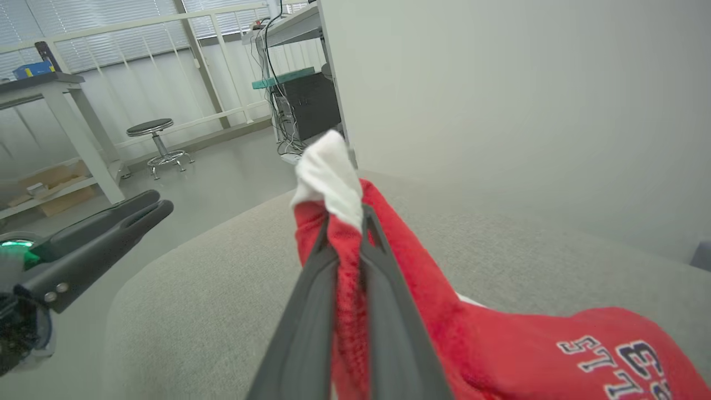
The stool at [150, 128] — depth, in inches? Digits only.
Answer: 86.4
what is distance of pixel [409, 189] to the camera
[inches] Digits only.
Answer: 18.9
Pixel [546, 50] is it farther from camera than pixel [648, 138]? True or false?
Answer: True
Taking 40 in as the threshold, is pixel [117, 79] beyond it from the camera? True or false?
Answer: True
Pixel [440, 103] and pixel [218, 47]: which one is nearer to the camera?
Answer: pixel [440, 103]
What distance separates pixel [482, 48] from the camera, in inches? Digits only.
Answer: 22.3
